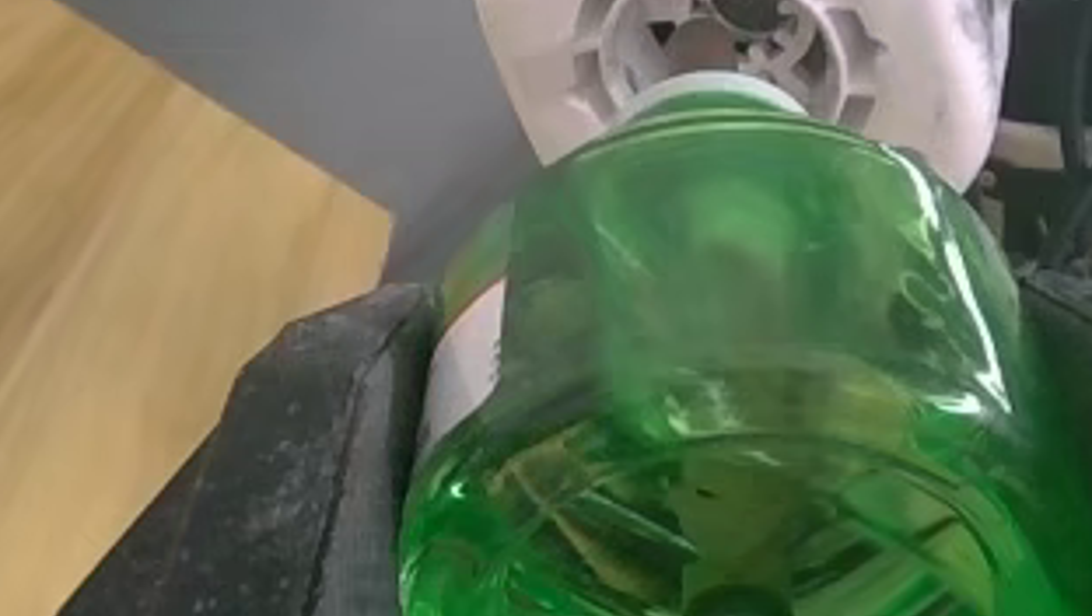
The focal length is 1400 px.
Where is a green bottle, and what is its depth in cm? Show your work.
Location: (757, 547)
Opposite edges: (404, 576), (1031, 357)
Size in the image = √((1031 - 404)² + (576 - 357)²) = 664 px
Real size ≈ 4.0 cm
Distance from the camera = focal length · real size / size in the image = 1400 · 4.0 / 664 = 8.4 cm
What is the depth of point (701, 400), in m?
0.07
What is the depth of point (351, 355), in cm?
8.3
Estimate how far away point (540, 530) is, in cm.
8.1
